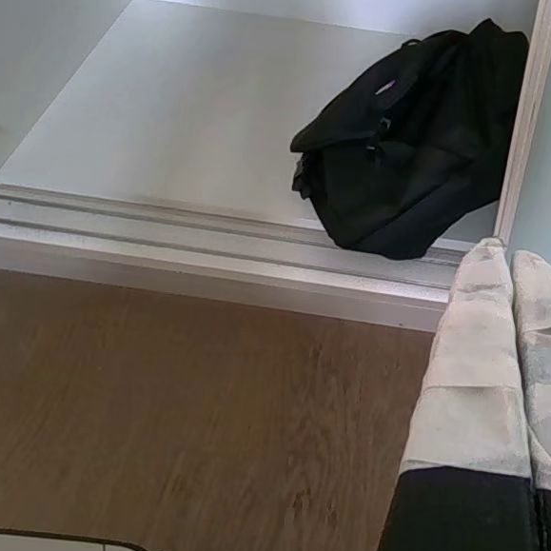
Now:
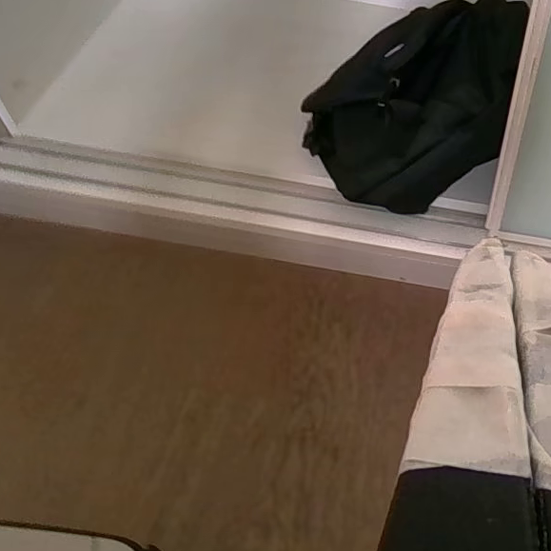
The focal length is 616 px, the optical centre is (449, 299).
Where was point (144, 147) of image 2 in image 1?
[128, 193]
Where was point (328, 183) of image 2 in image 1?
[320, 227]
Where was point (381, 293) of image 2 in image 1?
[379, 341]
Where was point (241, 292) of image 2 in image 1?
[232, 344]
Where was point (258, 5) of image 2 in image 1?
[247, 35]
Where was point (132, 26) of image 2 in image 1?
[117, 62]
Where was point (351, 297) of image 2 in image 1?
[348, 346]
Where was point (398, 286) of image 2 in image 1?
[396, 333]
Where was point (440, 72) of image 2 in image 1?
[434, 112]
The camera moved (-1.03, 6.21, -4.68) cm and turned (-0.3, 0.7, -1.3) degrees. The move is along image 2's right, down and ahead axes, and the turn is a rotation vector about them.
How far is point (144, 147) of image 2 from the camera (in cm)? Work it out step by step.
Same point in image 1: (128, 193)
Lens distortion: small
Without the rotation = (128, 193) rotated by (0.3, -0.7, 1.3) degrees = (121, 182)
Shift in y = 182 - 147 = 35 px
Pixels from centre = 182 - 299 = -117 px
Depth = (focal length * move down - pixels from centre * move ahead) / shift = (616 * 6.21 - (-117) * (-4.68)) / 35 = (3825.36 - 547.56) / 35 = 3277.8 / 35 = 93.7 cm
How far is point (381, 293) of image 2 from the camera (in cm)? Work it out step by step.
Same point in image 1: (379, 341)
Lens distortion: small
Without the rotation = (379, 341) rotated by (0.3, -0.7, 1.3) degrees = (370, 336)
Shift in y = 336 - 293 = 43 px
Pixels from centre = 336 - 299 = 37 px
Depth = (focal length * move down - pixels from centre * move ahead) / shift = (616 * 6.21 - 37 * (-4.68)) / 43 = (3825.36 - (-173.16)) / 43 = 3998.52 / 43 = 93.0 cm
